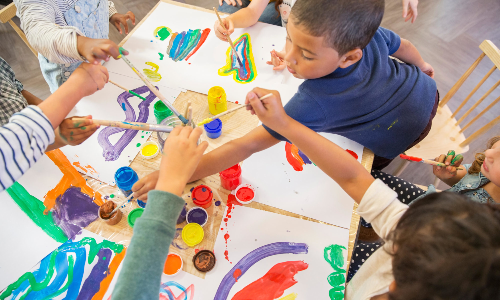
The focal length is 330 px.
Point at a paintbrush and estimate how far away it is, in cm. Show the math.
Location: (130, 125)
Edges: (72, 118), (172, 129)
Size in the image = sqrt((172 - 72)^2 + (129 - 118)^2) = 101 px
Actual size: about 17.1 cm
Distance from the camera = focal length * actual size / size in the image = 330 * 17.1 / 101 = 55.9 cm
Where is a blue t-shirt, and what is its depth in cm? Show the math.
Location: (369, 100)
Edges: (264, 126), (435, 91)
Size in the image = sqrt((435 - 264)^2 + (126 - 91)^2) = 175 px
Actual size: about 36.8 cm
Distance from the camera = focal length * actual size / size in the image = 330 * 36.8 / 175 = 69.4 cm
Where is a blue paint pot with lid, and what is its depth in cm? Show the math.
Location: (125, 179)
Edges: (125, 166), (126, 196)
Size in the image = sqrt((126 - 125)^2 + (196 - 166)^2) = 30 px
Actual size: about 5.8 cm
Distance from the camera = focal length * actual size / size in the image = 330 * 5.8 / 30 = 63.8 cm
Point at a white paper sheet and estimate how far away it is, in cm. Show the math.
Location: (300, 184)
Edges: (241, 166), (353, 201)
Size in the image = sqrt((353 - 241)^2 + (201 - 166)^2) = 117 px
Actual size: about 24.5 cm
Distance from the camera = focal length * actual size / size in the image = 330 * 24.5 / 117 = 69.1 cm
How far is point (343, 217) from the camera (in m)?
0.653
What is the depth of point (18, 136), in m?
0.508
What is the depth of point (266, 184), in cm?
69.4
